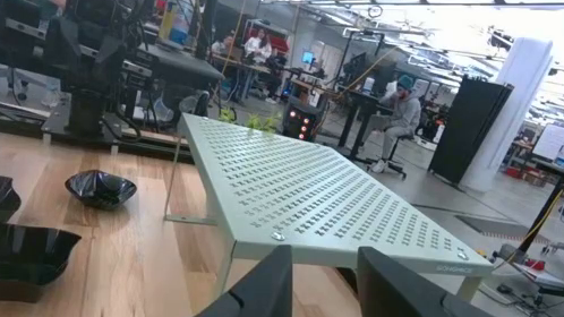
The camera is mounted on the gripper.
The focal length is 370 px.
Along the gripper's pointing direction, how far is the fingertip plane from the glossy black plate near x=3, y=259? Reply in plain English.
Along the gripper's pointing direction, the glossy black plate near x=3, y=259 lies ahead of the fingertips by 20.1 centimeters.

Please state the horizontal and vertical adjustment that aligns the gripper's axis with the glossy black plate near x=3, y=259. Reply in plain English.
In the end effector's frame, pointing the fingers straight at the glossy black plate near x=3, y=259 calls for a shift of 27.7 centimeters to the left and 11.3 centimeters down.

